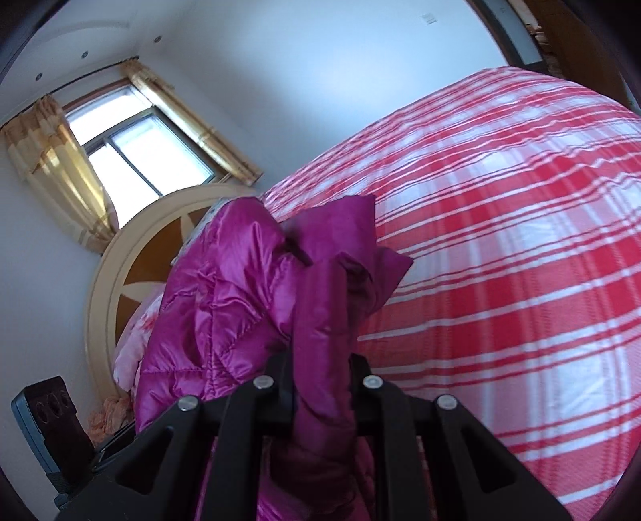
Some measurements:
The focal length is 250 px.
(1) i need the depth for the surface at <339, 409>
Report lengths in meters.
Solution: 0.068 meters.
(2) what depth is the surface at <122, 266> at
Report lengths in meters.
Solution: 0.939 meters.
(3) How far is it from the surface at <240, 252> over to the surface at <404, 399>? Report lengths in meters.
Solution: 0.102 meters.
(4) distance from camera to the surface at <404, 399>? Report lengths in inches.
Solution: 2.7 inches.
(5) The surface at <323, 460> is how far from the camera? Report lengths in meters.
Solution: 0.062 meters.
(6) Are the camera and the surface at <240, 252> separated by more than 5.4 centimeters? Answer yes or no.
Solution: Yes.
